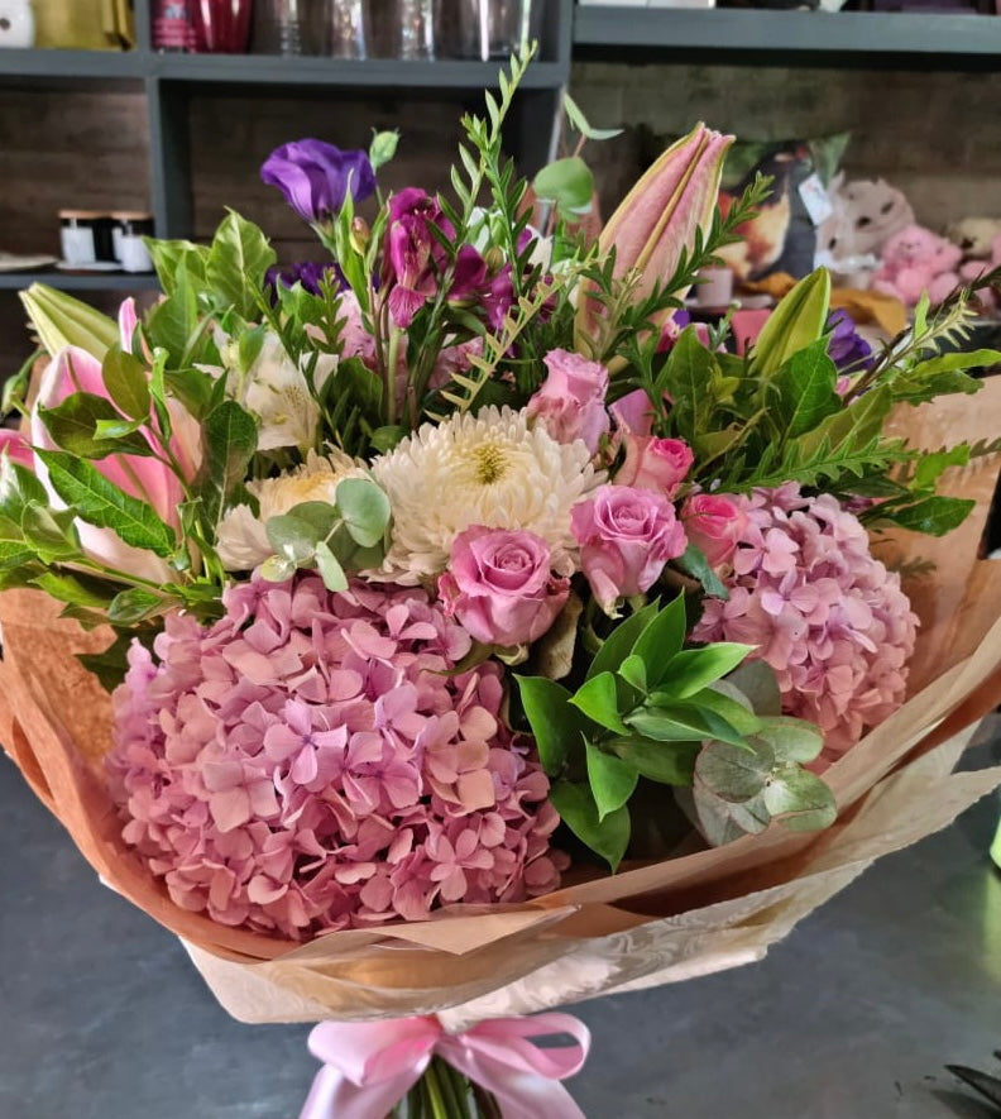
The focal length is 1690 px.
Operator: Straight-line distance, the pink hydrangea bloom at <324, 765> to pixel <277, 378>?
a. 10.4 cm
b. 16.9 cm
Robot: b
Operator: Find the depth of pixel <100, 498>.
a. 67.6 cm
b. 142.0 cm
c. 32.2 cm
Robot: a
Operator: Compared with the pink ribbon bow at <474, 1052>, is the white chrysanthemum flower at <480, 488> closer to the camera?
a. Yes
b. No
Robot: a
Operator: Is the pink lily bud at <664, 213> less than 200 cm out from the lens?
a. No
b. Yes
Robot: b
